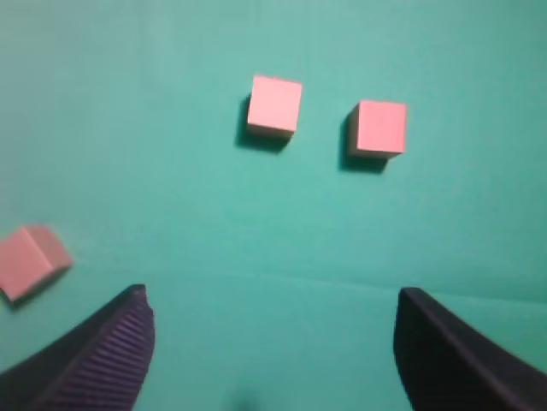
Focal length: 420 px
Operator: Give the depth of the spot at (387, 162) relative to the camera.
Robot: 28.8 cm
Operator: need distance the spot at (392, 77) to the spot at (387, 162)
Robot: 6.1 cm
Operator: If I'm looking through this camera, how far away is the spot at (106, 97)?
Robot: 27.9 cm
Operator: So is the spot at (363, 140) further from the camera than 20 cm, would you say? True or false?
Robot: True
